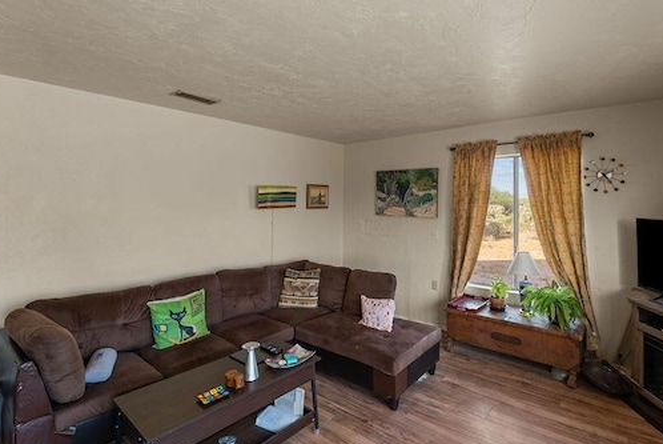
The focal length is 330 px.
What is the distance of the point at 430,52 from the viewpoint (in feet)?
6.26

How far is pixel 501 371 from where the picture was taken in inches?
126

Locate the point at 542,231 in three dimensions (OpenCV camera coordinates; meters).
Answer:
(2.14, 0.09, 3.19)

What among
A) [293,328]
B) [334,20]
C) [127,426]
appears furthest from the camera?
[293,328]

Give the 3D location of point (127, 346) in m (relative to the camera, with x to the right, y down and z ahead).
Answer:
(-1.57, 0.95, 2.87)

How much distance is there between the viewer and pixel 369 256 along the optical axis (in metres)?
4.86

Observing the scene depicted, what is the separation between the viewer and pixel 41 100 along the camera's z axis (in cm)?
274

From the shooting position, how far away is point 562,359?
284 cm

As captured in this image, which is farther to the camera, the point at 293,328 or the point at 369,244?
the point at 369,244

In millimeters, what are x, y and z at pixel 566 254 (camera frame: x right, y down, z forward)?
(2284, 306, 3057)

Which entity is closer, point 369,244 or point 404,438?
point 404,438

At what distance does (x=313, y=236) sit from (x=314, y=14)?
3495mm

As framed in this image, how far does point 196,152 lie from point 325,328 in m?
2.22

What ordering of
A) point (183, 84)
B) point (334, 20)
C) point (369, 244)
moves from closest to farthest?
1. point (334, 20)
2. point (183, 84)
3. point (369, 244)

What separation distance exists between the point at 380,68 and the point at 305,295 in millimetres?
2548

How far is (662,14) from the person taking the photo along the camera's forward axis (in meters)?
1.37

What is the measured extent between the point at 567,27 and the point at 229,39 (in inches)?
71.2

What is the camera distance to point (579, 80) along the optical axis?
2.23 metres

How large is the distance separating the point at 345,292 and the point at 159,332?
1.77 metres

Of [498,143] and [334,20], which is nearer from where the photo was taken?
[334,20]

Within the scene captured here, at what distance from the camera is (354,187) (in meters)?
5.01

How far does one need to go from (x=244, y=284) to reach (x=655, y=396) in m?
3.67

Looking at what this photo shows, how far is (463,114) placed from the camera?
323 centimetres
